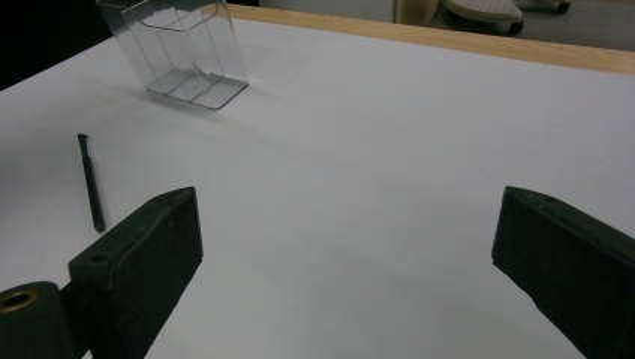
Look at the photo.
Input: how much behind the spot at pixel <568, 180> is the spot at pixel <78, 166>
Answer in cm. Round it.
Output: 7cm
Input: how much behind the spot at pixel <523, 132> is the spot at pixel <301, 75>
Answer in cm. Round it.
Output: 10cm
Input: how much behind the spot at pixel <620, 177> is the spot at pixel <122, 166>
Answer in cm. Round it.
Output: 7cm
Input: Quick one: depth of the spot at pixel <135, 51>? Answer in cm. Round it.
Output: 35cm
Input: dist the spot at pixel <301, 75> to the spot at pixel <620, 177>? Answer in cm. Round it.
Output: 30cm
Input: Please give distance of the spot at pixel <135, 51> from the spot at pixel <122, 166>. Answer in cm. Round it.
Output: 13cm
